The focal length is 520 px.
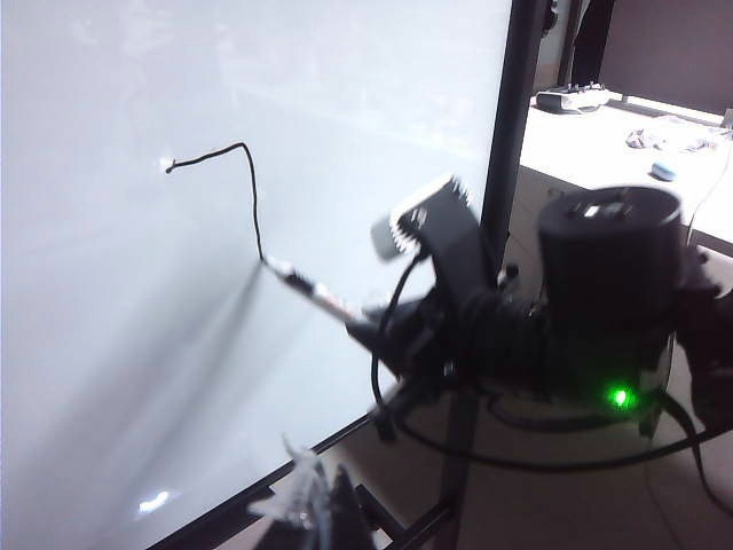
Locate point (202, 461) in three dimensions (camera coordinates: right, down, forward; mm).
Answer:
(-160, 170, 480)

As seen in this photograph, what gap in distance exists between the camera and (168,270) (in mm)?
379

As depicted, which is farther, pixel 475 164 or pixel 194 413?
pixel 475 164

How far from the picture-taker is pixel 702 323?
0.22 m

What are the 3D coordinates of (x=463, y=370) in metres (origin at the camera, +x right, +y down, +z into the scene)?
(0.051, 0.055, 0.305)

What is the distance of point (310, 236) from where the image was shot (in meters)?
0.45

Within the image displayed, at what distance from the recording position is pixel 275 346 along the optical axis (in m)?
0.48

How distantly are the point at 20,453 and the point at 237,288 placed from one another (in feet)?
0.61

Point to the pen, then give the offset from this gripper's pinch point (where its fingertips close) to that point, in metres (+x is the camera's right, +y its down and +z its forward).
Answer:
[306, 289], offset (-0.046, -0.028, 0.313)

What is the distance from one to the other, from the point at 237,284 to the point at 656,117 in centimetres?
152.7

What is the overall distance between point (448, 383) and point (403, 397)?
31 mm

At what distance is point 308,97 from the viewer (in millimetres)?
395

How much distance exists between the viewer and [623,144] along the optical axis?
1305mm

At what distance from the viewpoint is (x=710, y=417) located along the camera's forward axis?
231 mm

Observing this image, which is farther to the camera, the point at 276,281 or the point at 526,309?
the point at 276,281

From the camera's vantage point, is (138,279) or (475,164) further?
(475,164)

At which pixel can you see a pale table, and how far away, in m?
(619, 126), 1.449 m

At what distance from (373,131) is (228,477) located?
35.8cm

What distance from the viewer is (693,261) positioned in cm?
22.6
